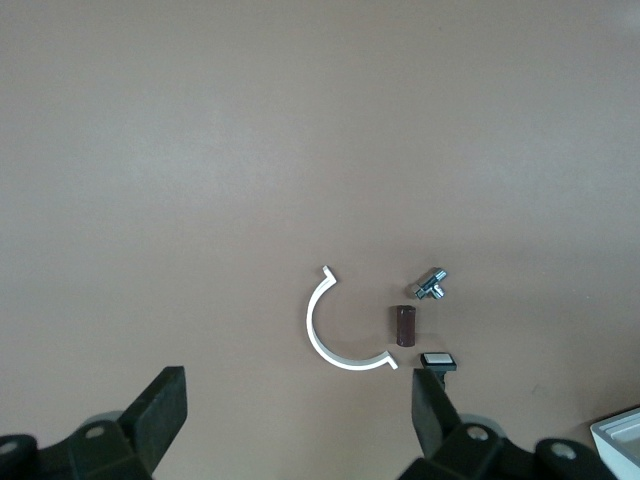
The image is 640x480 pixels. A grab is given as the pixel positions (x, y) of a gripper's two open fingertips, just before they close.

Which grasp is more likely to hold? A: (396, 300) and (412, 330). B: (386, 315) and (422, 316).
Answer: B

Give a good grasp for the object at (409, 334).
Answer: [[391, 324], [418, 324]]

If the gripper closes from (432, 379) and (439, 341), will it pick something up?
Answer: Yes

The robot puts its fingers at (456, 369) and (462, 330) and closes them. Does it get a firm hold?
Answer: No

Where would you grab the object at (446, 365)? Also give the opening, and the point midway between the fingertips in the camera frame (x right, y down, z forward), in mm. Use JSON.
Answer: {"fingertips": [[435, 375], [436, 347]], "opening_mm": 48, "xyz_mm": [185, 193, 635]}

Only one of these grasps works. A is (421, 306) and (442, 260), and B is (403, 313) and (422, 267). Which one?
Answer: A

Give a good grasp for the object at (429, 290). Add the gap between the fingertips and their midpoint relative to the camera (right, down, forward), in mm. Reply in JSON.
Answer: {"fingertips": [[421, 272], [442, 300]], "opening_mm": 58, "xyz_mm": [175, 68, 623]}

